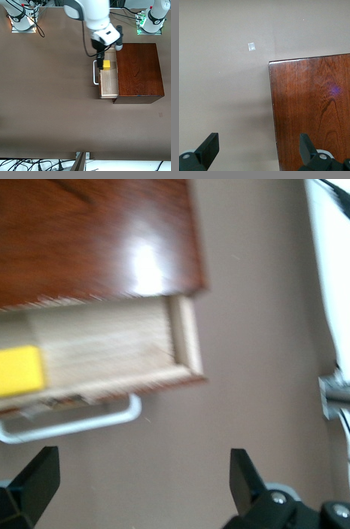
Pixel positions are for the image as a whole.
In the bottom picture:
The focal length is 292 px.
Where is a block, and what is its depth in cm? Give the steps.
Location: (16, 371)
Edges: (12, 348), (20, 394)
Size in pixels = √((20 - 12)² + (394 - 348)²) = 47 px
Actual size ≈ 5.2 cm
Distance from the camera = focal length · actual size / size in pixels = 292 · 5.2 / 47 = 32.3 cm
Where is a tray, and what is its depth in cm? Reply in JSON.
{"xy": [184, 344], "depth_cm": 37.9}
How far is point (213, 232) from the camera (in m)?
0.565
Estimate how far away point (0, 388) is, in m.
0.314
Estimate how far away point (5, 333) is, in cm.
35.5
